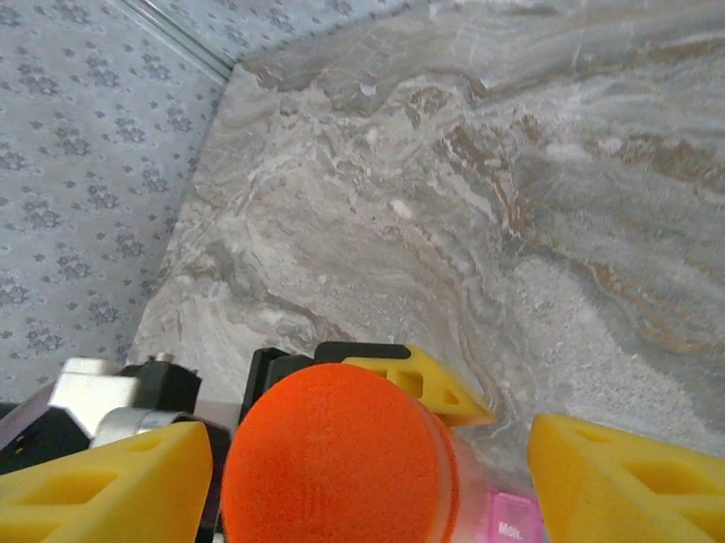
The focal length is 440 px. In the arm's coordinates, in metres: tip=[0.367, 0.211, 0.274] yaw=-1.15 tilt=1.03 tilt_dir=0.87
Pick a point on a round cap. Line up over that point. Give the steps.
Round cap: at (338, 458)
Spot straight below the gripper: (369, 439)
Gap right in the picture ≈ -0.006 m
Gap up in the picture ≈ -0.004 m
Picture right, in the arm's axes = (cos(yaw), sin(yaw)) = (cos(-1.15), sin(-1.15)) = (0.408, -0.913)
Picture up, in the arm's axes = (-sin(yaw), cos(yaw)) = (0.913, 0.408)
Move = gap right × picture right + gap up × picture up = -0.006 × (0.408, -0.913) + (-0.004) × (0.913, 0.408) = (-0.006, 0.004) m
Target = tip + move = (0.367, 0.211) + (-0.006, 0.004) = (0.361, 0.215) m
Length of the move = √((-0.006)² + 0.004²) = 0.007 m
Lined up before moving (within 0.02 m)? 0.007 < 0.02, so yes
